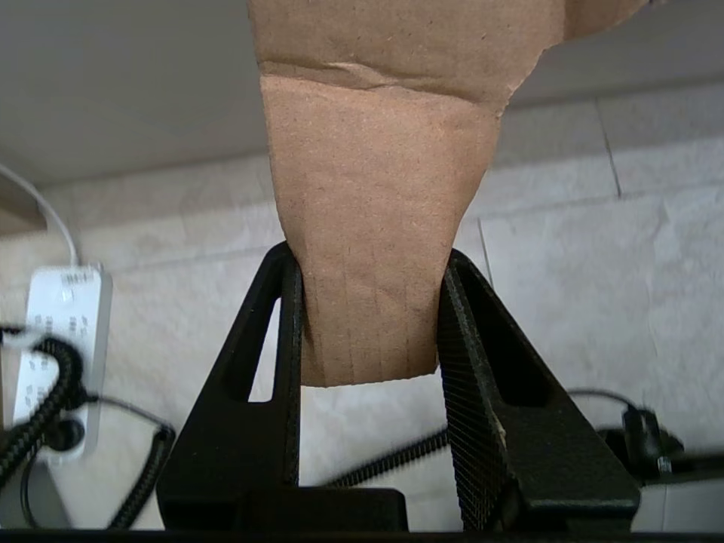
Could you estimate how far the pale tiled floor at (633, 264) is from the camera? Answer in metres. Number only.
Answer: 0.68
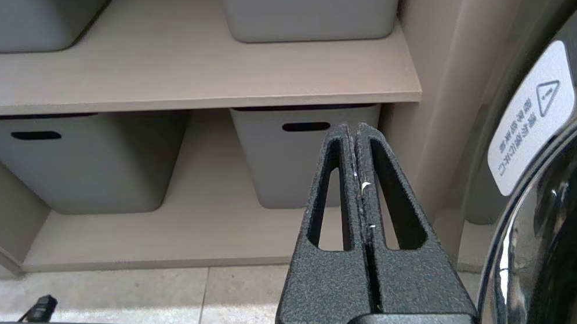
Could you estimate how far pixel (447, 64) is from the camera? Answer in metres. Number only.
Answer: 0.35
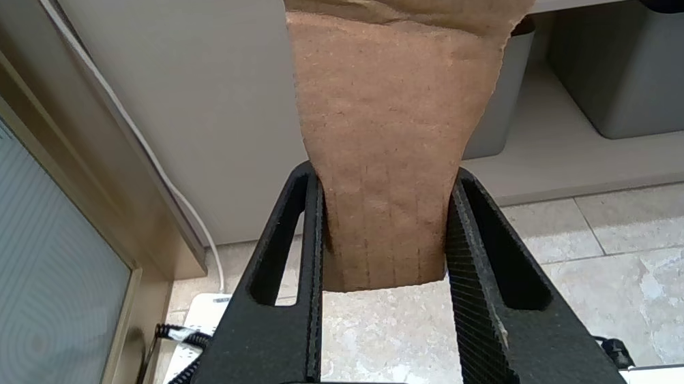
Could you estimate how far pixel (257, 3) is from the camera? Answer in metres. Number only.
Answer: 0.55
